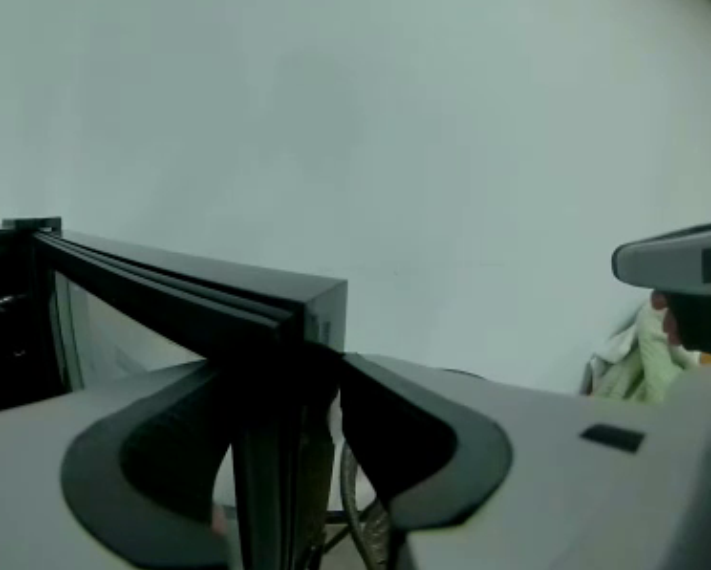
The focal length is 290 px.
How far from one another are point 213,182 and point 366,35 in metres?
0.52

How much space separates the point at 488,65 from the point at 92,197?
108.9cm

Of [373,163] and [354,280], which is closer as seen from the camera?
[373,163]

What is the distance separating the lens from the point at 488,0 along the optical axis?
21.79 inches

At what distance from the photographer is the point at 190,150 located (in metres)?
0.53

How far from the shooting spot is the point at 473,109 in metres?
0.63

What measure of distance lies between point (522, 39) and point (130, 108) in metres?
1.08

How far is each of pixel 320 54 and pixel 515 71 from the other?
526mm

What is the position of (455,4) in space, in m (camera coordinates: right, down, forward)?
(0.320, -0.695, 0.545)

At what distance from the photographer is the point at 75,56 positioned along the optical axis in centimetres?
36.5

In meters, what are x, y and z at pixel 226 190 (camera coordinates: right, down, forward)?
(-0.287, -0.208, 0.579)

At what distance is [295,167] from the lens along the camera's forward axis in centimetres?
59.6

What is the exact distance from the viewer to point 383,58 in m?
0.56

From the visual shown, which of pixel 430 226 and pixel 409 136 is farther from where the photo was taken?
pixel 430 226

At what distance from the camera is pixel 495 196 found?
2.310 feet

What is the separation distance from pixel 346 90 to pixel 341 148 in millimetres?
140

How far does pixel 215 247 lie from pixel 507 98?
0.83 m

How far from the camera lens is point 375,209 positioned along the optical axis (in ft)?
2.16

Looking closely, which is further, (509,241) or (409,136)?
(509,241)

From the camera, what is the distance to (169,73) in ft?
1.52

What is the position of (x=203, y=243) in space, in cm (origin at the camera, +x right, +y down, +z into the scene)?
(-34.9, -8.5, 60.3)
